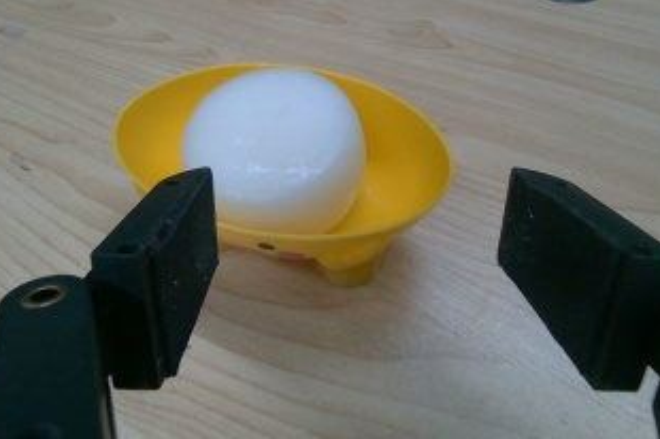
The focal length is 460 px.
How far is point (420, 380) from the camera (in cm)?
17.0
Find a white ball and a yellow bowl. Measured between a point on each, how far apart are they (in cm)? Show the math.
White ball: at (273, 133), depth ≈ 15.9 cm
Yellow bowl: at (407, 175), depth ≈ 17.4 cm
Difference across the image ≈ 5.1 cm
Depth difference = 17.4 - 15.9 = 1.5 cm
Total distance = sqrt(difference across the image^2 + depth difference^2) = sqrt(5.1^2 + 1.5^2) = 5.3 cm
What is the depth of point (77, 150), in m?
0.25
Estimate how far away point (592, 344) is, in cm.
7.6
